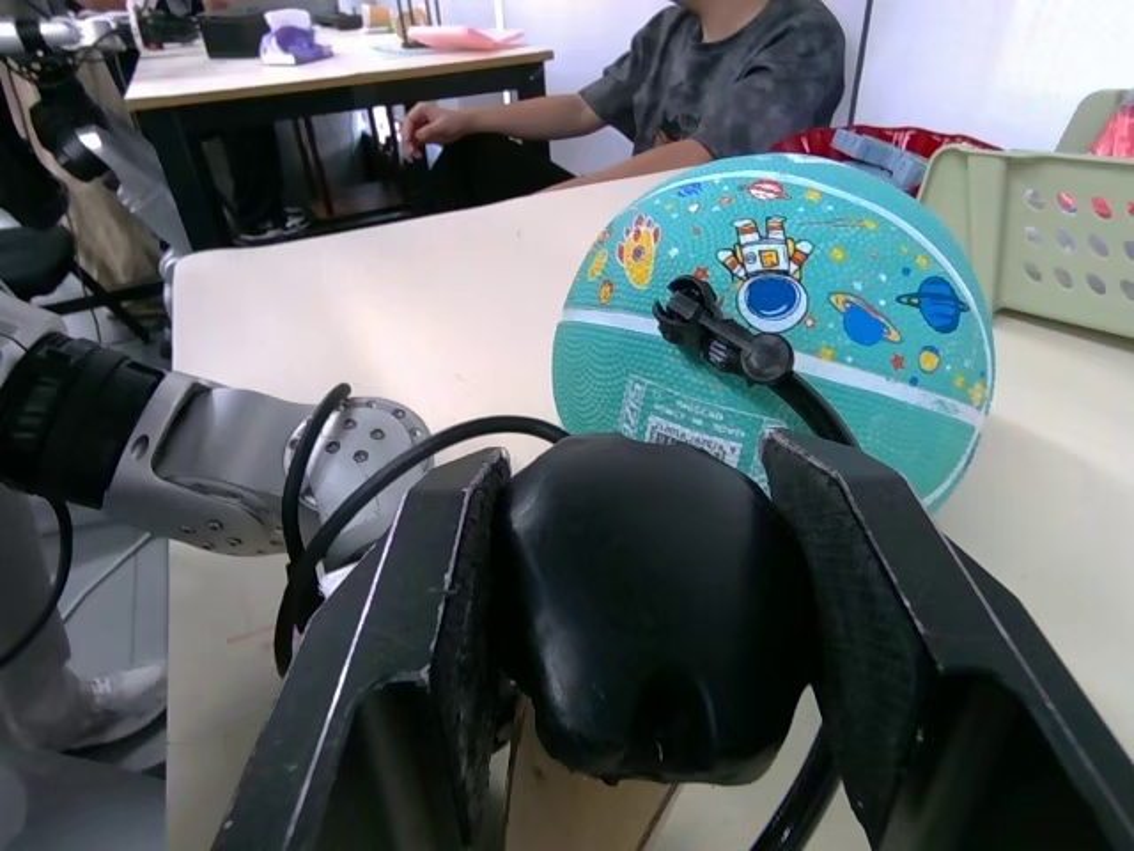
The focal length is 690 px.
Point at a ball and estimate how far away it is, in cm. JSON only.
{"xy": [821, 256], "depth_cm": 21.8}
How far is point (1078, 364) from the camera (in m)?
0.415
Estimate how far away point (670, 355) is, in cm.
22.9
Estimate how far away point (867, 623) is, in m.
0.064
